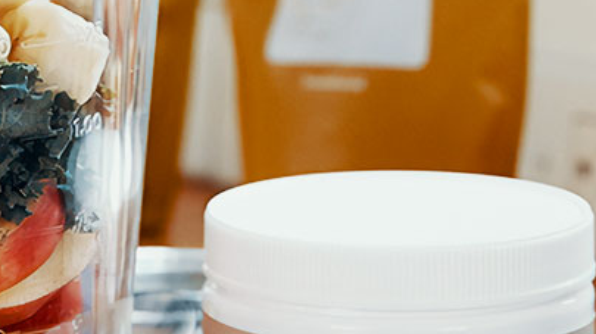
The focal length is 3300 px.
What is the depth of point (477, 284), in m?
0.872
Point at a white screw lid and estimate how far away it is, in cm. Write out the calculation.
Pixel: (399, 242)
Opposite edges: (205, 237), (593, 242)
Size in pixels = sqrt((593 - 205)**2 + (242 - 237)**2) = 388 px
Real size ~ 10.5 cm
Distance from the camera = focal length * real size / size in pixels = 3300 * 10.5 / 388 = 89.3 cm
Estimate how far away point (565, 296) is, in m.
0.889
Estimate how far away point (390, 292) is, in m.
0.868
